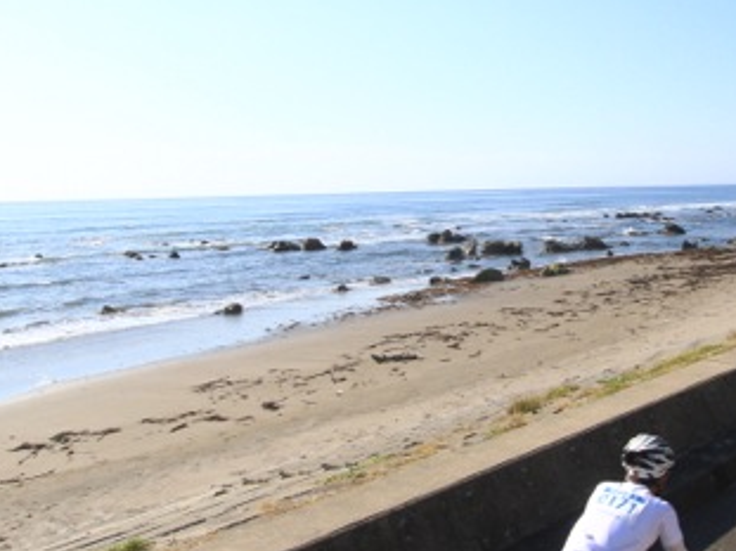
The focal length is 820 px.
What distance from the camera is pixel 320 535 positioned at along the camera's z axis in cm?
502

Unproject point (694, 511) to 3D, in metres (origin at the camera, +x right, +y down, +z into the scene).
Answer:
(2.80, 2.03, 6.77)

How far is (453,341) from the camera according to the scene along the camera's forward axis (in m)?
23.3

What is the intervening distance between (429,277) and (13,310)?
60.5ft

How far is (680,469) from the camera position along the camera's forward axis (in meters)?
7.10

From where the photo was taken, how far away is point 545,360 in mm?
19321

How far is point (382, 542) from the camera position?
17.1 ft

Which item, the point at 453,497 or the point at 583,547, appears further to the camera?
the point at 453,497

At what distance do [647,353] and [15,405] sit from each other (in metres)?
13.9

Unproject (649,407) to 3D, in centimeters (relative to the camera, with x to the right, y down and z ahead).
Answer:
(263, 124, 738)

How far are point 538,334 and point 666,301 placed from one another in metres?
8.07

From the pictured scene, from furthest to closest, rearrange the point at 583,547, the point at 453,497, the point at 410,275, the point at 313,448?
the point at 410,275 > the point at 313,448 > the point at 453,497 > the point at 583,547

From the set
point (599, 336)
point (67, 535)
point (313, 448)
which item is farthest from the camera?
point (599, 336)

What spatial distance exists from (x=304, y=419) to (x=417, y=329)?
33.9 feet

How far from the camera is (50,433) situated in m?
16.6

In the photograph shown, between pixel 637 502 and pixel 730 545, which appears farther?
pixel 730 545

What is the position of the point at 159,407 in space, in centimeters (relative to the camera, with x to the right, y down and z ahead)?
(-404, 267, 1798)

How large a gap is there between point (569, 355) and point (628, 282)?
1701 cm

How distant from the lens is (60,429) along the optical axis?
16901 millimetres

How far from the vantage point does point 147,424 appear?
660 inches

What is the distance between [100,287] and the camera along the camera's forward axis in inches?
1732

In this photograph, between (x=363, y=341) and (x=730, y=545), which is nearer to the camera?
(x=730, y=545)

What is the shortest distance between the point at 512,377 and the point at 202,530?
9792mm
